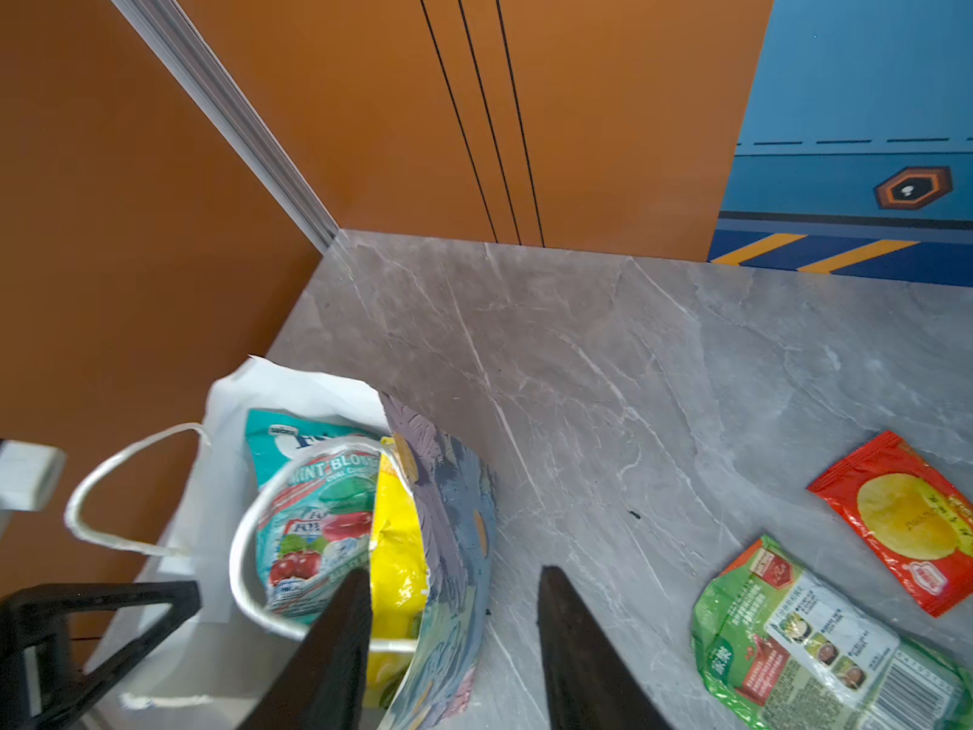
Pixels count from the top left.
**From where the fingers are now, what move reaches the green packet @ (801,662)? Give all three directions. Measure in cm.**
right by 26.5; down by 24.7; forward by 12.2

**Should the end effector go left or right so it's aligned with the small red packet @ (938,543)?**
right

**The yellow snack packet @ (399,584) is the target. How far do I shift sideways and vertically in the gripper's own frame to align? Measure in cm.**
left by 3.3; down by 12.9

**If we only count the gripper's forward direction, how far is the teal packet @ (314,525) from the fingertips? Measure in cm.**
14.6

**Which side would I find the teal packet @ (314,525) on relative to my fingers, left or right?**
left

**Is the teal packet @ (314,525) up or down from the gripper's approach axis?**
down

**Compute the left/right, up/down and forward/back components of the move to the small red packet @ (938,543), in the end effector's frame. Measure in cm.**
right by 37.1; down by 17.2; forward by 16.2

